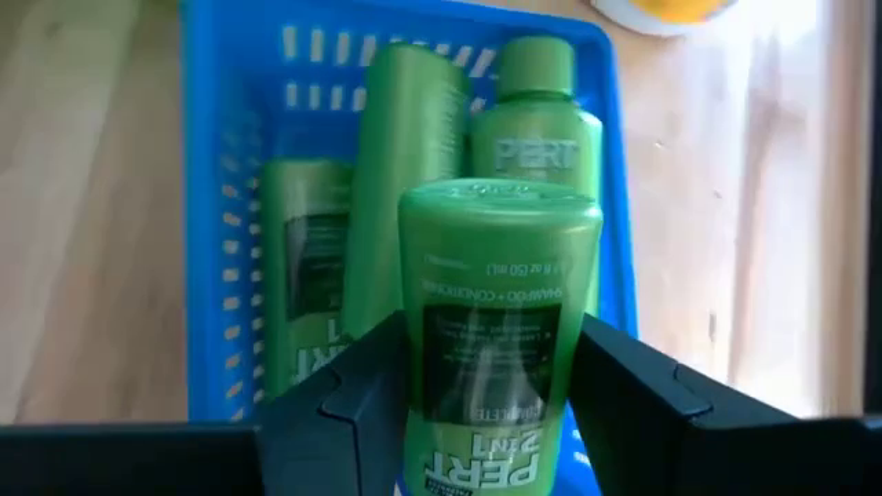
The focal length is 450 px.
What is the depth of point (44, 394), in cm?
12.8
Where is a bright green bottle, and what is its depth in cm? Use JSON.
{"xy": [500, 234], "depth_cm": 7.3}
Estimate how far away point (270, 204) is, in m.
0.12
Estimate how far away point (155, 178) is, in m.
0.14
